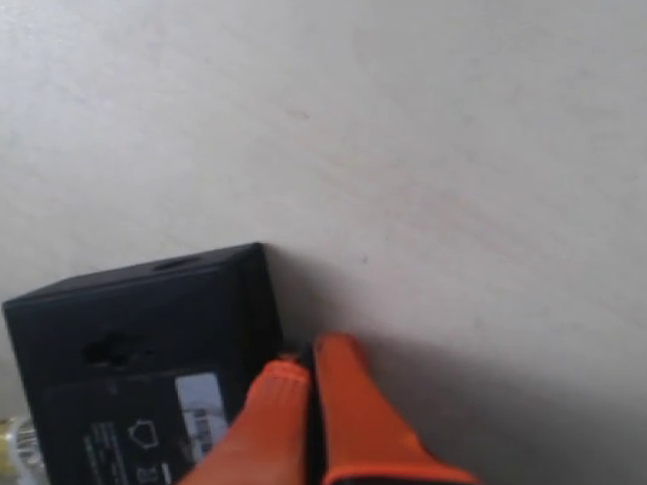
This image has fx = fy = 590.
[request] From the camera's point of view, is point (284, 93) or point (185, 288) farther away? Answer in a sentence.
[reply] Point (284, 93) is the farther one.
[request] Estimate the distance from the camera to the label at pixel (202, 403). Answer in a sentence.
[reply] The label at pixel (202, 403) sits about 10.4 centimetres away.
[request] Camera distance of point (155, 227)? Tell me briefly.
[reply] 13.7 centimetres.
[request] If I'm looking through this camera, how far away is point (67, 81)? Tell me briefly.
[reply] Roughly 13.6 centimetres.
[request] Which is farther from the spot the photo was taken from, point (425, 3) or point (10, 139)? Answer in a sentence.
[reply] I'd go with point (10, 139).
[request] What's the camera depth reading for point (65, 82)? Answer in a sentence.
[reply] It's roughly 13.6 centimetres from the lens.
